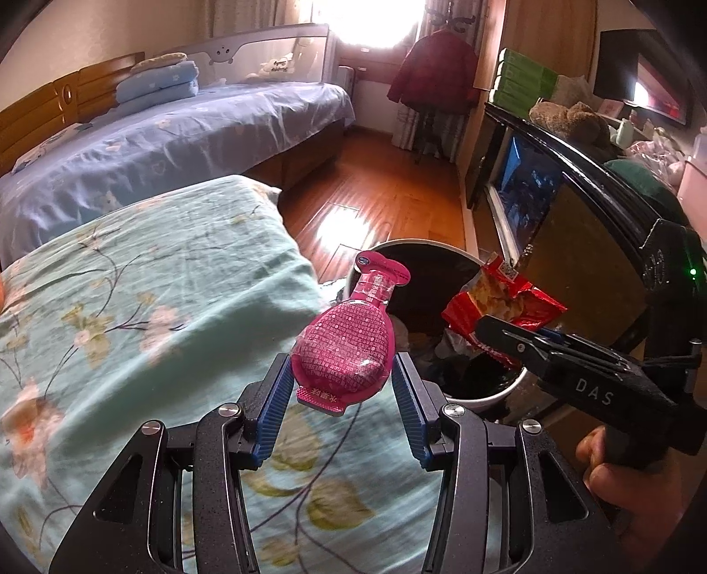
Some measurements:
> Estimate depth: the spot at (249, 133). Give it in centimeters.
The camera is 71.6 cm from the spot at (249, 133).
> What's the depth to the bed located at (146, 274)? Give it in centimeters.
Roughly 21.0 cm.
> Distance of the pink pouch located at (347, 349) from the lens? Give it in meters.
Approximately 0.116 m.
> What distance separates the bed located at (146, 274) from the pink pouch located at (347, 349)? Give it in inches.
That's roughly 8.3 in.
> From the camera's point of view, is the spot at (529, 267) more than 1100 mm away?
no
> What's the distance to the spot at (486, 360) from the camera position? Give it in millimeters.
Its depth is about 263 mm.
